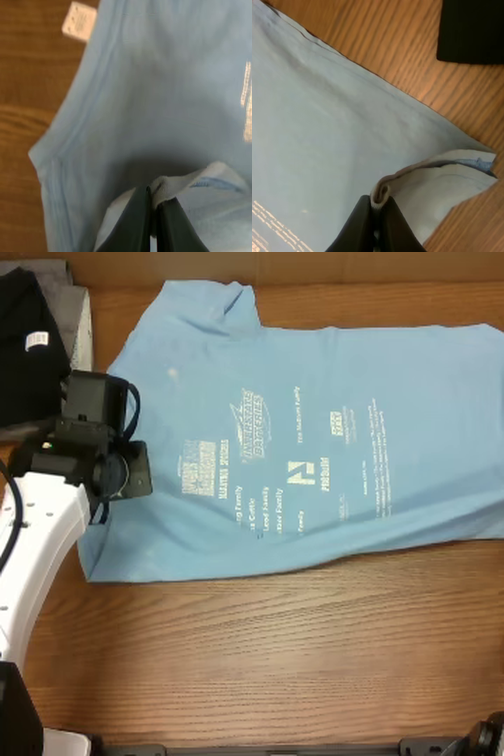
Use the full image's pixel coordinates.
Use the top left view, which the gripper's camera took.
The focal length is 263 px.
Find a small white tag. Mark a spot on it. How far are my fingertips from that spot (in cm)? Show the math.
Where the fingertips would meet: at (153, 199), depth ≈ 9.5 cm
Small white tag: at (78, 21), depth ≈ 21.3 cm
Forward = object depth - fingertip depth = 21.3 - 9.5 = 11.8 cm
Right of the fingertips ≈ -6.2 cm
Down from the fingertips ≈ -10.3 cm
Total distance = √(forward² + right² + down²) = √(11.8² + (-6.2)² + (-10.3)²) = 16.8 cm
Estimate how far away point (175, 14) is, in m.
0.213
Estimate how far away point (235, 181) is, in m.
0.212
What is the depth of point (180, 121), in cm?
21.4
